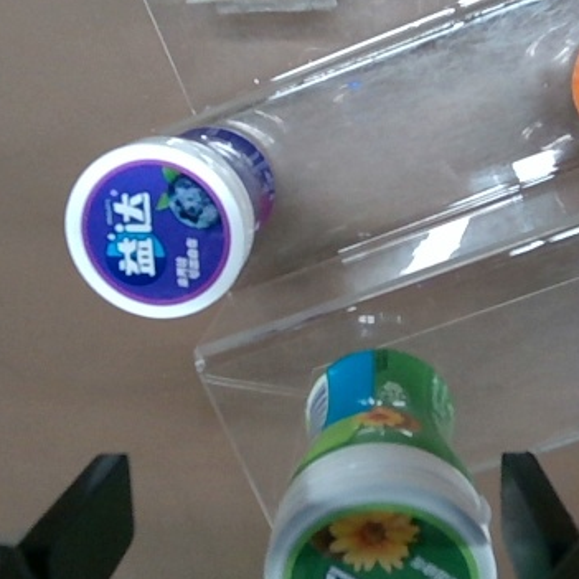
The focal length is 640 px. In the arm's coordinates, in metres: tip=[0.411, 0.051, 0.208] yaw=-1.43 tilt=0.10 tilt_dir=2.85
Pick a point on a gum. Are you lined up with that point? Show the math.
Gum: at (378, 548)
Spot straight below the gripper: (322, 460)
Error right in the picture: about 0.013 m
Error up in the picture: about -0.014 m
Picture right, in the arm's axes = (cos(yaw), sin(yaw)) = (cos(-1.43), sin(-1.43)) = (0.140, -0.990)
Picture up, in the arm's axes = (-sin(yaw), cos(yaw)) = (0.990, 0.140)
Move = error right * picture right + error up * picture up = 0.013 * (0.140, -0.990) + (-0.014) * (0.990, 0.140) = (-0.012, -0.015) m
Target = tip + move = (0.411, 0.051) + (-0.012, -0.015) = (0.399, 0.036) m
Length of the move = sqrt((-0.012)^2 + (-0.015)^2) = 0.019 m
Lined up (within 0.02 m)? 0.019 < 0.02, so yes
